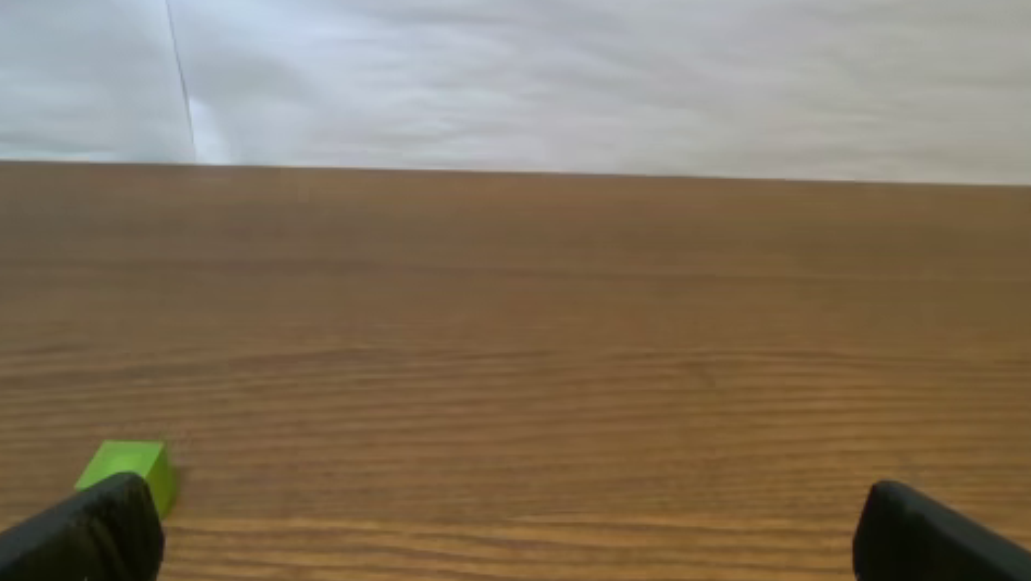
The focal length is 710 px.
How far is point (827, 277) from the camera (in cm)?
50.9
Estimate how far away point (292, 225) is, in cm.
54.1
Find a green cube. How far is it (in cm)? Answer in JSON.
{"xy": [122, 455], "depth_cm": 30.4}
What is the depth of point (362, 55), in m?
0.585
